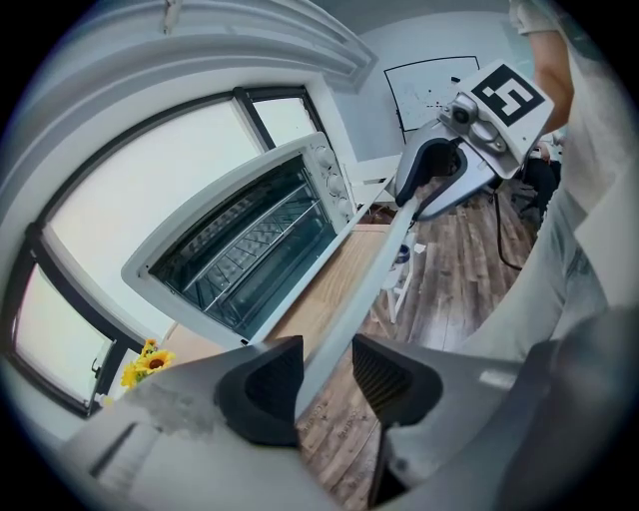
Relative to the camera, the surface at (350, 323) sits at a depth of 87 millimetres.
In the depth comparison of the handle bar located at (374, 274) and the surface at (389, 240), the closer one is the handle bar located at (374, 274).
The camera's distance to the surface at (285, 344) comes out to 64 millimetres.
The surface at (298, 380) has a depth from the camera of 66 millimetres.
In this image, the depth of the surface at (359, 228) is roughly 437 millimetres.
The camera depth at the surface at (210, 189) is 160 millimetres.
